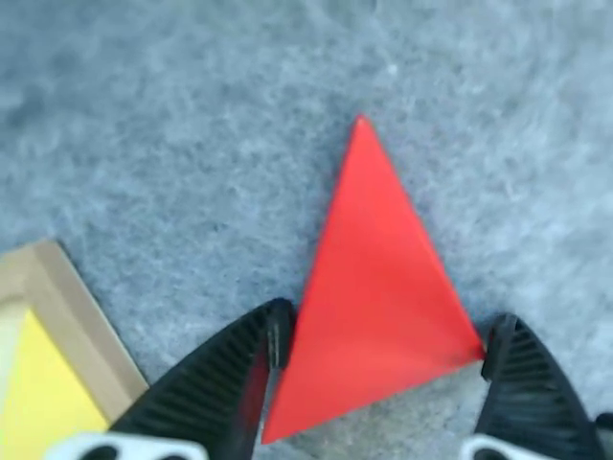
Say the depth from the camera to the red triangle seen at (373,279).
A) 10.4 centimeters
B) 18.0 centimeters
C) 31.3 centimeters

A

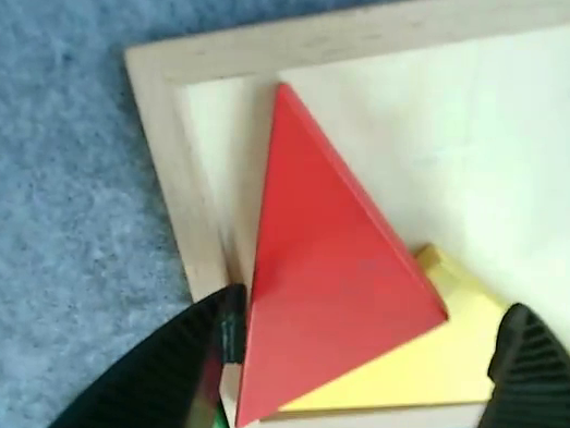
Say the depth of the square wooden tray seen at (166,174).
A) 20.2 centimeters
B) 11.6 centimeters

B

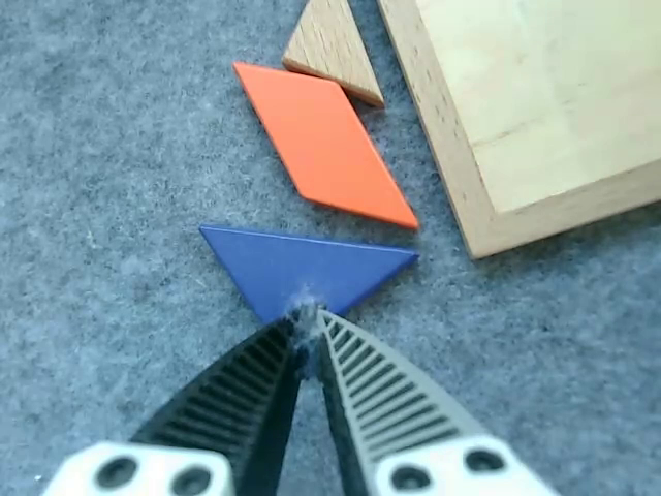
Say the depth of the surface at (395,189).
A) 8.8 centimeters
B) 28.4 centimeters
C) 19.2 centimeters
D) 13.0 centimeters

D

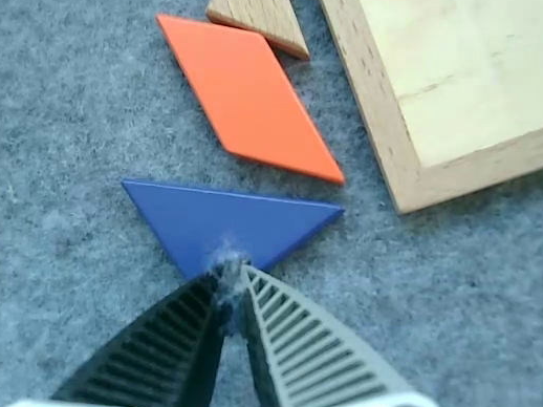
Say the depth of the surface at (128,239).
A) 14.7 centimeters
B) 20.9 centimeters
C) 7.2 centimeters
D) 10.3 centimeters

A

